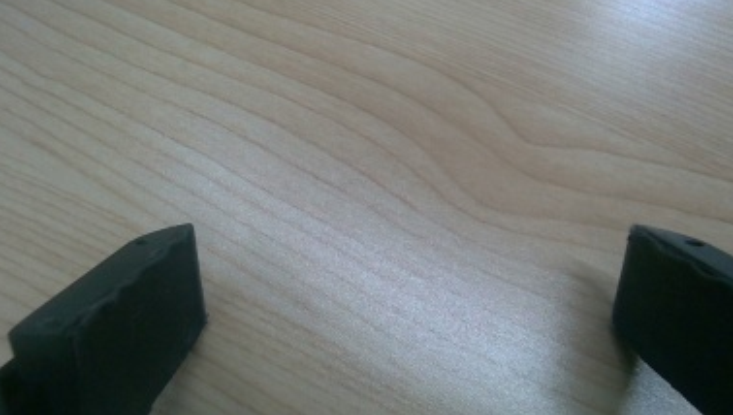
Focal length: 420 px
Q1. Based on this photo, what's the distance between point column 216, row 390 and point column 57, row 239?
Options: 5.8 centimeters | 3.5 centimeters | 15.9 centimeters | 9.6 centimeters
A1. 5.8 centimeters

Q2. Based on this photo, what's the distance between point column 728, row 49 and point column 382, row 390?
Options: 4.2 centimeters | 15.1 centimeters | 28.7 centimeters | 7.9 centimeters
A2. 15.1 centimeters

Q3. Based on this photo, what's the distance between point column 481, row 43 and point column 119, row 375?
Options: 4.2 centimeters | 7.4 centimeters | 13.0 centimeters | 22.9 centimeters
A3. 13.0 centimeters

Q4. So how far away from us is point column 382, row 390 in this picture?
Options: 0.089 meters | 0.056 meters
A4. 0.089 meters

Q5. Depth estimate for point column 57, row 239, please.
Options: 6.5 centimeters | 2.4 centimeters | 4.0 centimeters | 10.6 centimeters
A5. 10.6 centimeters

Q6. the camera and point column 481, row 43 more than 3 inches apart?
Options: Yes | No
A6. Yes

